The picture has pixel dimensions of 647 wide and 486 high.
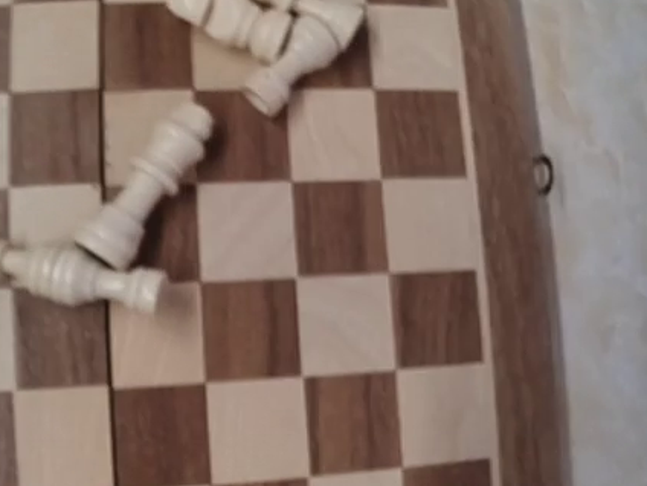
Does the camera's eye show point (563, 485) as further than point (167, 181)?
Yes

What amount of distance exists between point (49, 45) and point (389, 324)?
140mm

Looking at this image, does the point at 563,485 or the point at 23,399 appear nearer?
the point at 23,399

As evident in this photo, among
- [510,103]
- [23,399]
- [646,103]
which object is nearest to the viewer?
[23,399]

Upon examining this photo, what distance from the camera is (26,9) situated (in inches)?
9.22

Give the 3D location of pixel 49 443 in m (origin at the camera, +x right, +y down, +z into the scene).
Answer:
(-0.080, 0.059, 0.215)

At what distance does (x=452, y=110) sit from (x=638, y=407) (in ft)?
0.44

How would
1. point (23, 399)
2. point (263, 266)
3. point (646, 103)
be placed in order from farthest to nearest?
point (646, 103), point (263, 266), point (23, 399)

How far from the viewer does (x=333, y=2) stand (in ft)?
0.81

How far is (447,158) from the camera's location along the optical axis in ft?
0.84

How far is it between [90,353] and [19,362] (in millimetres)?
22

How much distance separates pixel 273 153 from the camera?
244mm

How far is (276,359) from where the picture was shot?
0.769ft

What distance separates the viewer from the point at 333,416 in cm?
23.5

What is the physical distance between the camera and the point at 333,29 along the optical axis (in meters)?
0.24

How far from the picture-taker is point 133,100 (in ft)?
0.78

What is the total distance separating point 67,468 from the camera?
0.707ft

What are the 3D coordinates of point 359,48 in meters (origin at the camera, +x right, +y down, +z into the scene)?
(0.012, -0.065, 0.257)

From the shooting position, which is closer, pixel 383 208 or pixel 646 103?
pixel 383 208

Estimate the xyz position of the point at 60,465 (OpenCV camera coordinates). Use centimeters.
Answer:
(-7.7, 6.5, 21.5)

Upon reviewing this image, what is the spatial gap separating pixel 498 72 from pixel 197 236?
119 mm

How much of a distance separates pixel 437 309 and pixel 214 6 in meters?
0.12

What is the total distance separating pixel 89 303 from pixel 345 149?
0.309 ft
